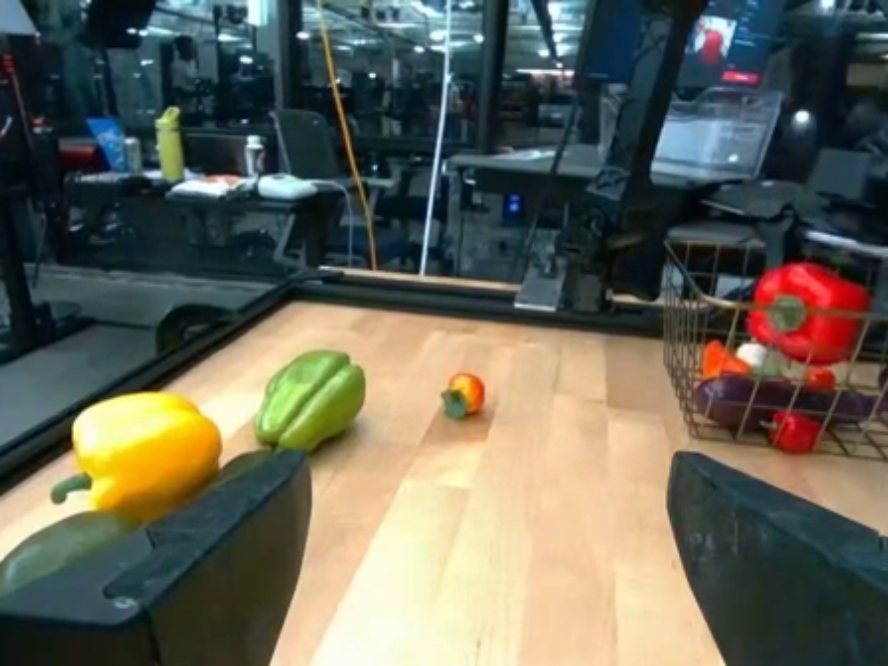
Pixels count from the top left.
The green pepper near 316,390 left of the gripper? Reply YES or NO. YES
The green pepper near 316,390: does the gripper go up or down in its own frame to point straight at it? Move the gripper down.
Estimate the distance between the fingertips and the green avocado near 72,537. The gap is 28.1 centimeters.
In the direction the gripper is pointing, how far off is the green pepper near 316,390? Roughly 33.4 centimeters ahead of the tips.
